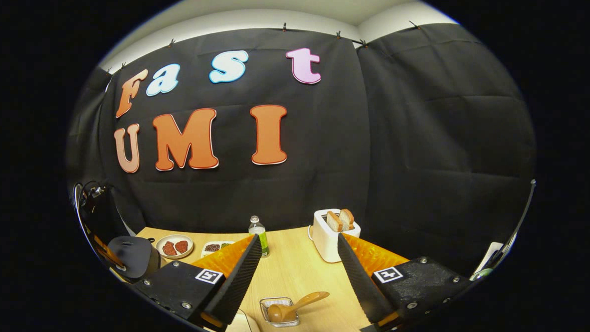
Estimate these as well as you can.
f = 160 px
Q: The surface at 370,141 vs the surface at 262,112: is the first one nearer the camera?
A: No.
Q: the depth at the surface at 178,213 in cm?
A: The distance between the lens and the surface at 178,213 is 65.0 cm.
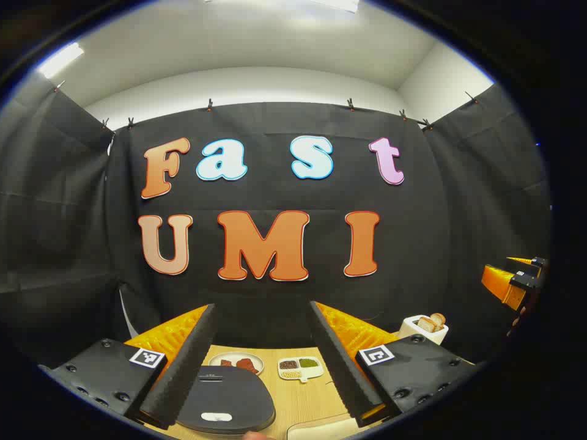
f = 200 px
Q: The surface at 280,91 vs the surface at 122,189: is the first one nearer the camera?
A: No.
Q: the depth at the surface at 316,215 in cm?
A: The distance between the lens and the surface at 316,215 is 81.0 cm.
